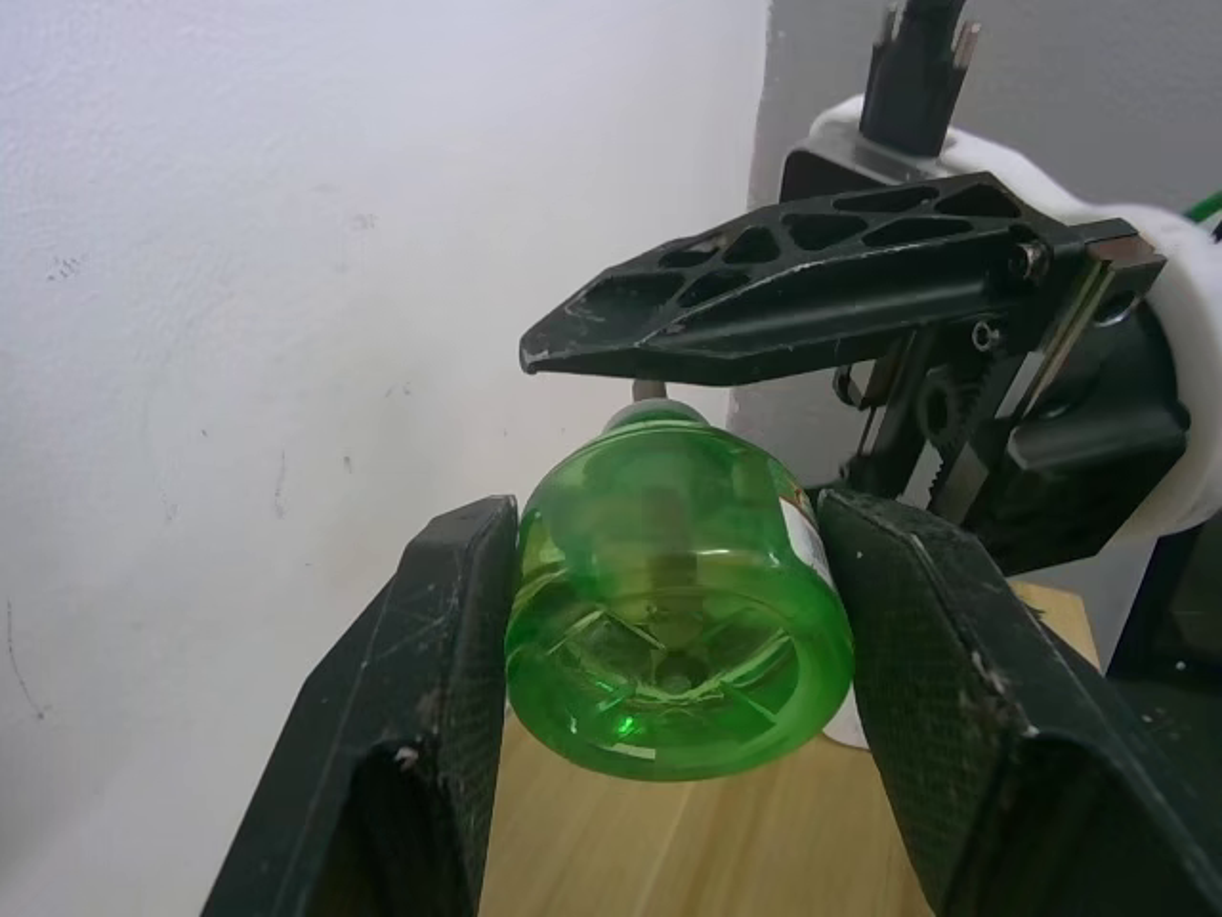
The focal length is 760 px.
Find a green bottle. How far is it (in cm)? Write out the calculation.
Location: (676, 602)
Edges: (516, 591), (835, 591)
Span in the image = 835 - 516 = 319 px
Actual span ≈ 3.6 cm
Distance from the camera = focal length · actual span / span in the image = 760 · 3.6 / 319 = 8.6 cm
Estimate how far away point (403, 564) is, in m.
0.079
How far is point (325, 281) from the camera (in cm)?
35.6
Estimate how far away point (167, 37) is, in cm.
27.1
